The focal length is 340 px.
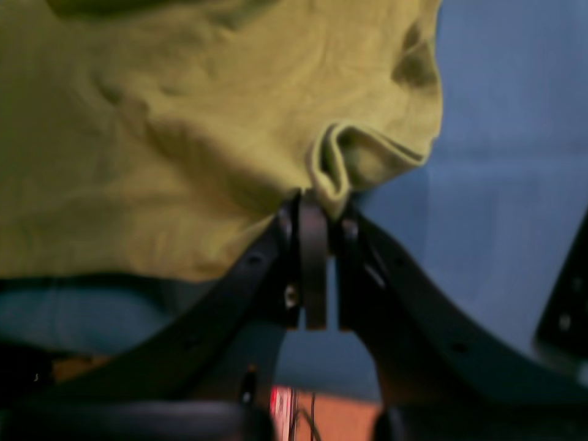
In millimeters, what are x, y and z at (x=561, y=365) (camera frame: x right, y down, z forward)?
(150, 82, 173)

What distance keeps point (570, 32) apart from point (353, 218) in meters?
0.239

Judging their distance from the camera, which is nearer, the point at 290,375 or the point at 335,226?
the point at 335,226

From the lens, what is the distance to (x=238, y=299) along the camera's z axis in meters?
0.071

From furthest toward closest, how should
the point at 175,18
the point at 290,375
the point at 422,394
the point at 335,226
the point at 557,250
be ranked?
1. the point at 175,18
2. the point at 290,375
3. the point at 557,250
4. the point at 335,226
5. the point at 422,394

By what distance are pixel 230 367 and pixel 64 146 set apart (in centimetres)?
28.1

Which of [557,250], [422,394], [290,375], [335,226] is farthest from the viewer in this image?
[290,375]

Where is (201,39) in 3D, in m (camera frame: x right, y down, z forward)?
(-0.071, -0.141, 0.270)

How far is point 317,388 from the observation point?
22.2 cm

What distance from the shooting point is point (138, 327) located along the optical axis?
0.238 m

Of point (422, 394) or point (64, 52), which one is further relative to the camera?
point (64, 52)

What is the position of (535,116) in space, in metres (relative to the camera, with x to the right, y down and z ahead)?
(0.158, -0.068, 0.205)

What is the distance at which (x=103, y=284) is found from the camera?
26.0 cm

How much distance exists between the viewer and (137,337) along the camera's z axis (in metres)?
0.236

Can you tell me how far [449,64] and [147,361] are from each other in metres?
0.259

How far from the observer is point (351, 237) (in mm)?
90

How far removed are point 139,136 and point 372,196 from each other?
0.577 ft

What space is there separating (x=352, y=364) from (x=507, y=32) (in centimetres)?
25.3

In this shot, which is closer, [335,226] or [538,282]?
[335,226]

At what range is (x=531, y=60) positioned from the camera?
8.36 inches

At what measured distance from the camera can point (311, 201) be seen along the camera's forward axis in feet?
0.329

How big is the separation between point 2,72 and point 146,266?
24.7 cm

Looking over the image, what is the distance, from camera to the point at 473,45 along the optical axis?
0.748 ft
